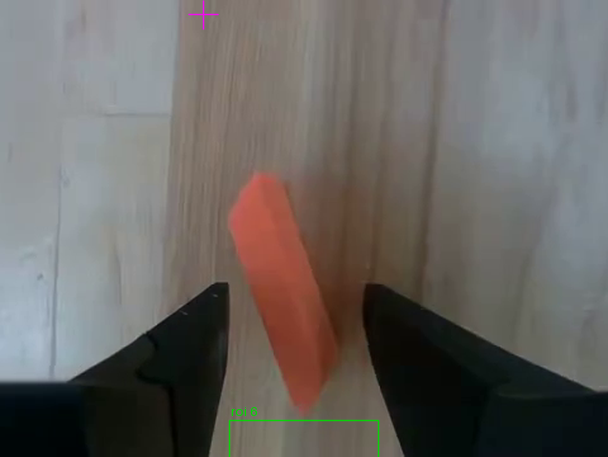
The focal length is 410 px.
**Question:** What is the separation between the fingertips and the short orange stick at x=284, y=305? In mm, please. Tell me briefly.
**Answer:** About 6 mm from the short orange stick at x=284, y=305.

